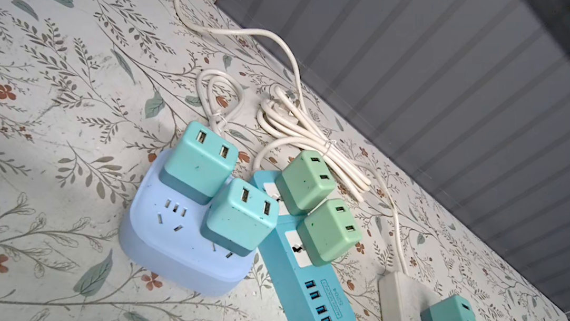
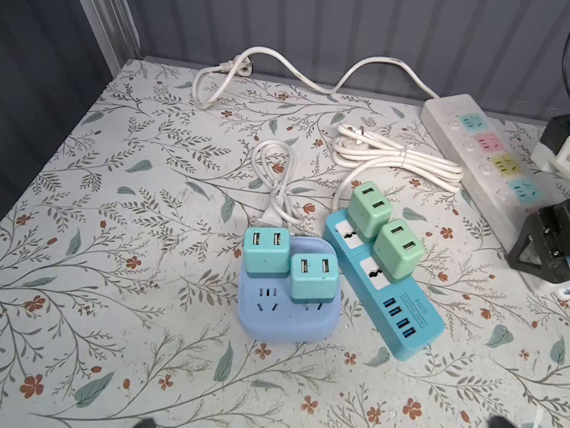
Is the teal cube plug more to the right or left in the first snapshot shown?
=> Left
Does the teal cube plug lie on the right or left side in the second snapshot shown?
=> Right
